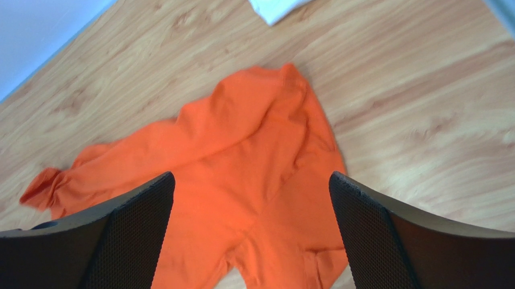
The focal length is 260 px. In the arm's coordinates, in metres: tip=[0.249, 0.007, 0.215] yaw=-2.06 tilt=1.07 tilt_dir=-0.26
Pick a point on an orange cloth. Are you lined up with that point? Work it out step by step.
Orange cloth: pixel (246, 147)
Where the gripper would land if lowered straight down: (317, 176)
Offset right in the picture ~ -0.102 m
Offset up in the picture ~ 0.043 m
Picture right, in the arm's axes = (cos(yaw), sin(yaw)) = (cos(-2.06), sin(-2.06)) = (-0.470, -0.883)
Picture up, in the arm's axes = (-sin(yaw), cos(yaw)) = (0.883, -0.470)
Move = offset right * picture right + offset up * picture up = -0.102 * (-0.470, -0.883) + 0.043 * (0.883, -0.470) = (0.086, 0.070) m
Goal = tip + move = (0.249, 0.007) + (0.086, 0.070) = (0.335, 0.077) m
Length of the move = sqrt(0.086**2 + 0.070**2) = 0.111 m
Lined up (within 0.02 m)? 0.111 >= 0.02, so no
